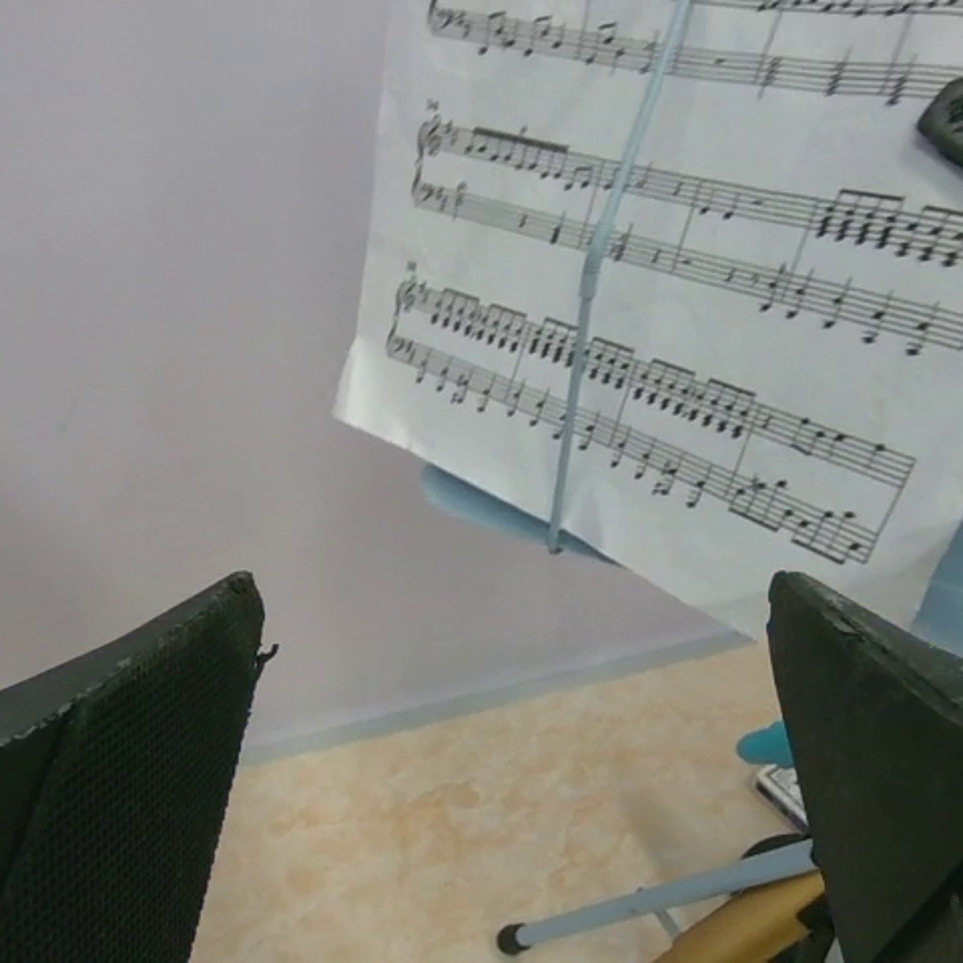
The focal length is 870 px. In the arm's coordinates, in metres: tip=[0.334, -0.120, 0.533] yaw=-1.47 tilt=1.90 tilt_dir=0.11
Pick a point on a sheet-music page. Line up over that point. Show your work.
Sheet-music page: pixel (835, 285)
Spot straight below the gripper: below the picture
Offset right in the picture ≈ 0.080 m
Offset up in the picture ≈ 0.092 m
Picture right, in the arm's axes = (cos(yaw), sin(yaw)) = (cos(-1.47), sin(-1.47)) = (0.101, -0.995)
Picture up, in the arm's axes = (-sin(yaw), cos(yaw)) = (0.995, 0.101)
Move = offset right × picture right + offset up × picture up = 0.080 × (0.101, -0.995) + 0.092 × (0.995, 0.101) = (0.100, -0.070) m
New position = tip + move = (0.334, -0.120) + (0.100, -0.070) = (0.434, -0.190) m
Distance to move = √(0.100² + (-0.070)²) = 0.122 m
Lined up before the move (within 0.02 m)? 0.122 ≥ 0.02, so no
